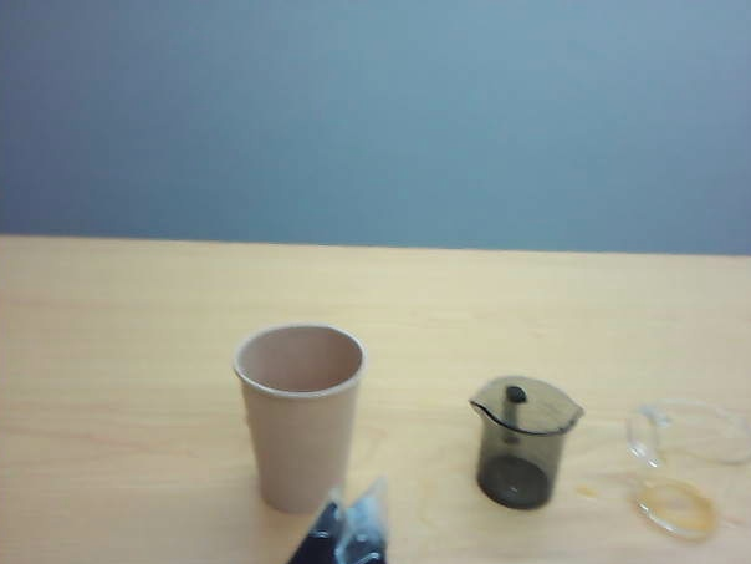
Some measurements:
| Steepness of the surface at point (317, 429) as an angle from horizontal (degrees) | 82° |
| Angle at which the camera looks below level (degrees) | 24° |
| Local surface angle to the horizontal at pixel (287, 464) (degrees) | 83° |
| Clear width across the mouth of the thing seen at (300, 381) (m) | 0.070 m |
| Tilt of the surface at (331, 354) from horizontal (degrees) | 82° |
